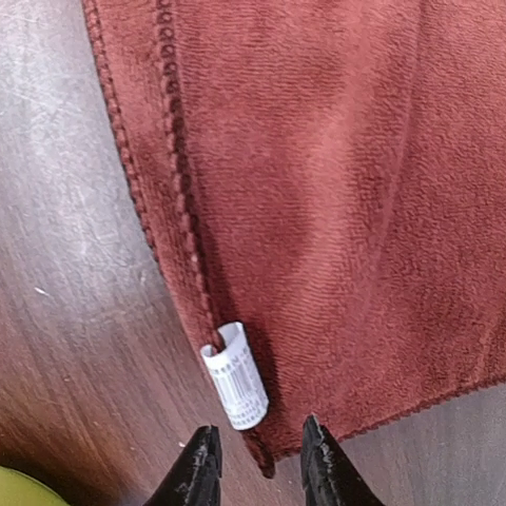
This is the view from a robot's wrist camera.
Is the claim 'the rust-red towel located at (x=332, y=158) is not on the left side of the photo' correct?
1. no 2. yes
-> 2. yes
Going by the picture, should the rust-red towel located at (x=332, y=158) be shifted right or left to make it more off-centre?
1. left 2. right
-> 2. right
